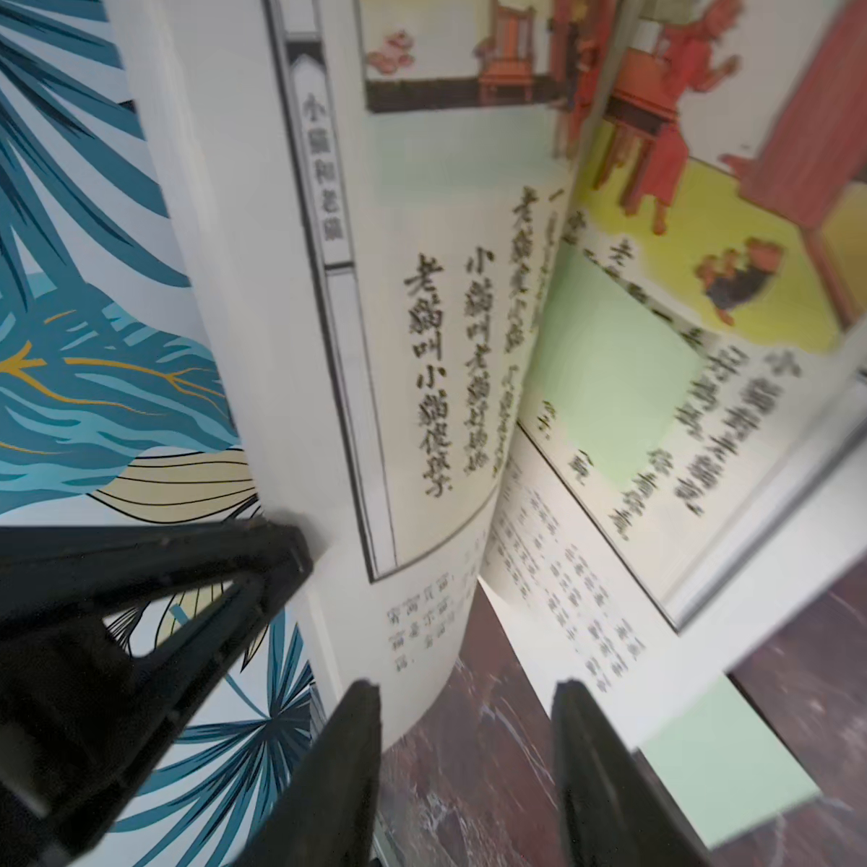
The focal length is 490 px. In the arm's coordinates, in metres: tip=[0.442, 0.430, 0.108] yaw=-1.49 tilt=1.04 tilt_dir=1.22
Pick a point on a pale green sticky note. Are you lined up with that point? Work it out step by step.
Pale green sticky note: at (607, 376)
Where the gripper would land if lowered straight down: (723, 594)
Offset right in the picture ≈ -0.044 m
Offset up in the picture ≈ 0.059 m
Picture right, in the arm's axes = (cos(yaw), sin(yaw)) = (cos(-1.49), sin(-1.49)) = (0.081, -0.997)
Picture up, in the arm's axes = (-sin(yaw), cos(yaw)) = (0.997, 0.081)
Move = offset right × picture right + offset up × picture up = -0.044 × (0.081, -0.997) + 0.059 × (0.997, 0.081) = (0.055, 0.049) m
Target = tip + move = (0.442, 0.430) + (0.055, 0.049) = (0.497, 0.479) m
Length of the move = √(0.055² + 0.049²) = 0.074 m
Lined up (within 0.02 m)? 0.074 ≥ 0.02, so no
